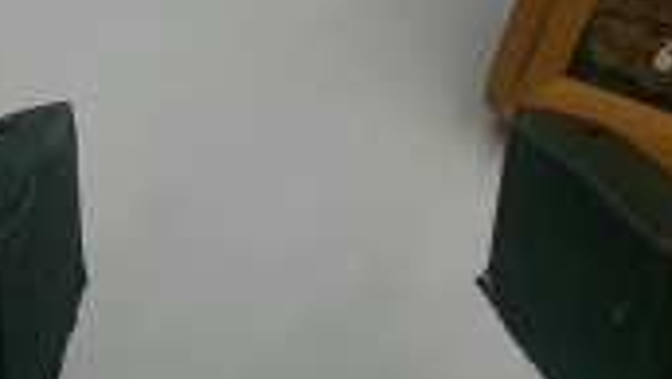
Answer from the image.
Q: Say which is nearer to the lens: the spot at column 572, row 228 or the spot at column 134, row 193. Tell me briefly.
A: Closer: the spot at column 572, row 228
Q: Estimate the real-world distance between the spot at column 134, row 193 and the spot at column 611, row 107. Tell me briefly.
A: Roughly 10.6 cm.
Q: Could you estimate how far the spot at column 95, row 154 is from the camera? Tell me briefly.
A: About 19.1 cm.
